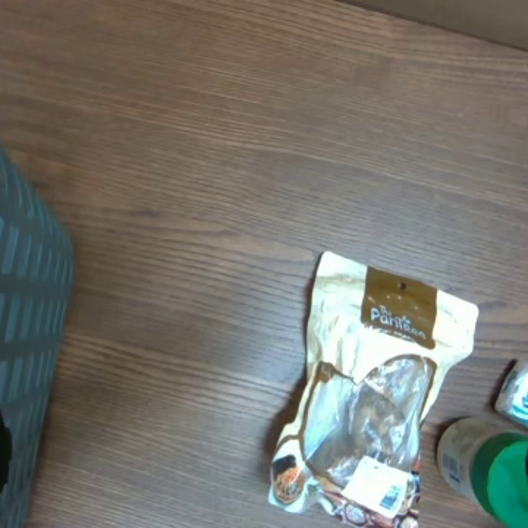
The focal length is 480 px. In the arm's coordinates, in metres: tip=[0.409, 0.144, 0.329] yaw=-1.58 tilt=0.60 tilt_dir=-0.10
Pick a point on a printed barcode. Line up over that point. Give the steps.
Printed barcode: at (390, 499)
Where the gripper would land: (219, 357)
Offset right in the picture: about 0.142 m
Offset up in the picture: about -0.113 m
Picture right, in the arm's axes = (cos(yaw), sin(yaw)) = (cos(-1.58), sin(-1.58)) = (-0.009, -1.000)
Picture up, in the arm's axes = (-sin(yaw), cos(yaw)) = (1.000, -0.009)
Move = offset right * picture right + offset up * picture up = 0.142 * (-0.009, -1.000) + (-0.113) * (1.000, -0.009) = (-0.114, -0.141) m
New position = tip + move = (0.409, 0.144) + (-0.114, -0.141) = (0.295, 0.003) m
Distance to move = sqrt((-0.114)^2 + (-0.141)^2) = 0.181 m
Lined up before the move (within 0.02 m)? 0.181 >= 0.02, so no
